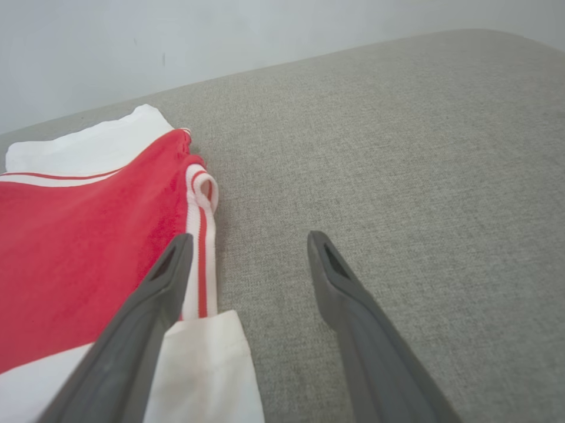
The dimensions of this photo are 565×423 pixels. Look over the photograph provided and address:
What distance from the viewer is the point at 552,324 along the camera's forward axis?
0.335ft

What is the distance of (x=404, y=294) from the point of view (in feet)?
0.372

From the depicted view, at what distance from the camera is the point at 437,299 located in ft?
0.364

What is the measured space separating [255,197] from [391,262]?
2.87 inches

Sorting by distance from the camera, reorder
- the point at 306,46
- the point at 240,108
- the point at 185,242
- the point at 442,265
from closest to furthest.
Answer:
the point at 185,242, the point at 442,265, the point at 240,108, the point at 306,46

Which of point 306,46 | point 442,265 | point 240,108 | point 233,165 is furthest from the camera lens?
point 306,46

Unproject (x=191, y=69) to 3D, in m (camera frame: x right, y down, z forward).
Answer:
(-0.147, -0.230, 0.453)

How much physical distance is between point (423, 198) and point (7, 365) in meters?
0.190

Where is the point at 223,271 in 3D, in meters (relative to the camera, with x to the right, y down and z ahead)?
(-0.026, 0.027, 0.127)

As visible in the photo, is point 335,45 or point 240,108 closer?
point 240,108

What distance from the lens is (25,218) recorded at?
0.153 m

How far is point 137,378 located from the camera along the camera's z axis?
0.060 m

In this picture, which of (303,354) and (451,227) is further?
(451,227)

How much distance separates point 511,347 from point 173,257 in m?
0.115

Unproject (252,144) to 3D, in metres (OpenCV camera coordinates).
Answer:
(-0.020, -0.044, 0.188)

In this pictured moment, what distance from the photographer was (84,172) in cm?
18.9

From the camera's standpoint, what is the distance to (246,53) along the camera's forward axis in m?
0.450

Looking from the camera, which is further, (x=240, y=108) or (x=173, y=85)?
(x=173, y=85)

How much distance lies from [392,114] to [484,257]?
0.110 meters

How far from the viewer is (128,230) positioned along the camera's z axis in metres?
0.141

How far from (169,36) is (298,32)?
0.640 ft

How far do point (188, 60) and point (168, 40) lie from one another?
1.56 inches

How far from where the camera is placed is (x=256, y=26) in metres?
0.426
